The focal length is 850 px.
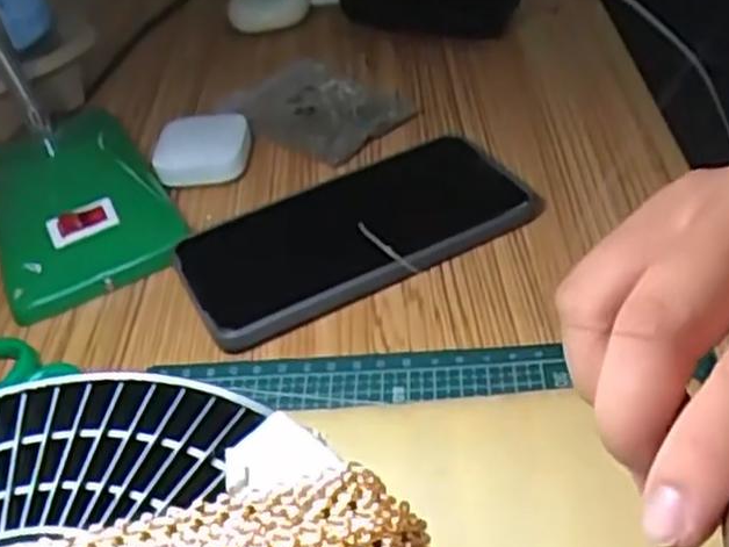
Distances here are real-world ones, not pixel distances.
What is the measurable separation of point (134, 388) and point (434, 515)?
5.15 inches

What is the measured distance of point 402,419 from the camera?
29.4 centimetres

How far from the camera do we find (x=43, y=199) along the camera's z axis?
42.8 cm

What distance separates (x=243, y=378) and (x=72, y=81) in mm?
297

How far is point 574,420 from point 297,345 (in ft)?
0.439

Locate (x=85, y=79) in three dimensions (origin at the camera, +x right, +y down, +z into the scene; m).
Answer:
(-0.184, -0.128, 0.549)

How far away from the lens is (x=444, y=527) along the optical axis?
259mm

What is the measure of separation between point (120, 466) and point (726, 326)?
0.123 meters

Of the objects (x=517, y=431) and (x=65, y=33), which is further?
(x=65, y=33)

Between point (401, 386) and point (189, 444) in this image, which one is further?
point (401, 386)

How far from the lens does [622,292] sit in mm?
205

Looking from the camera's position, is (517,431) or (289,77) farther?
(289,77)

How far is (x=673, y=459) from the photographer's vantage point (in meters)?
0.168

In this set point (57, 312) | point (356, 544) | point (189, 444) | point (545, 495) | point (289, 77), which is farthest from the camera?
point (289, 77)

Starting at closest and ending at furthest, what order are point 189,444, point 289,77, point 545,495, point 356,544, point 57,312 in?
point 356,544, point 189,444, point 545,495, point 57,312, point 289,77

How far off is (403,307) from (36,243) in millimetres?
183

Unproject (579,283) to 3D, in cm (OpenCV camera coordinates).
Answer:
(5.2, 0.2, 21.1)

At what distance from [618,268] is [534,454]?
0.089 metres

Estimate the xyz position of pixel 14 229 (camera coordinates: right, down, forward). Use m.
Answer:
(-0.172, -0.022, 0.412)

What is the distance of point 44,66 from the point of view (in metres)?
0.535

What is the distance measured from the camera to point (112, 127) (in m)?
0.477

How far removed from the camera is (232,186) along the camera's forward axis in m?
0.459

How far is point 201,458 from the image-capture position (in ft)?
0.485
